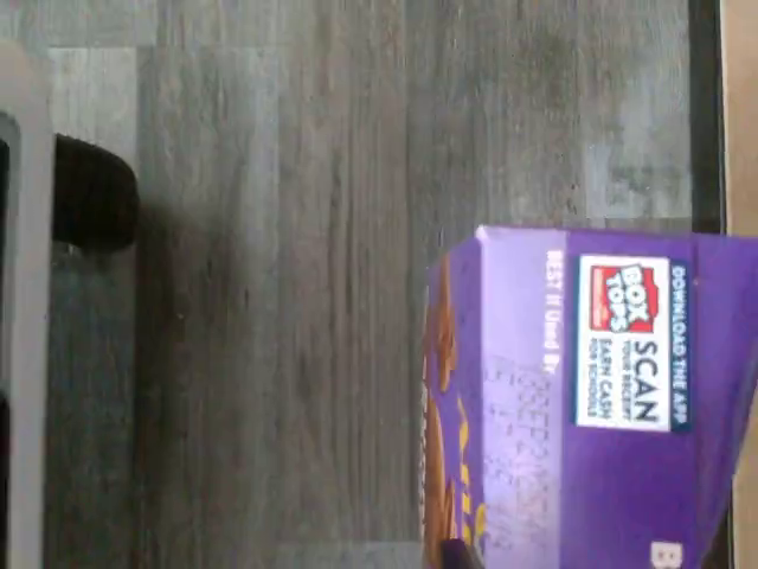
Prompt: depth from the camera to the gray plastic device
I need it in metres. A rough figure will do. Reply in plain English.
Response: 0.30 m from the camera.

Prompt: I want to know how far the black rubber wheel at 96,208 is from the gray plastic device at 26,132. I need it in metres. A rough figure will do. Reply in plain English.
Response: approx 0.14 m

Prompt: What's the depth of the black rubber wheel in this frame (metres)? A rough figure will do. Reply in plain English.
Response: The black rubber wheel sits about 0.44 m away.

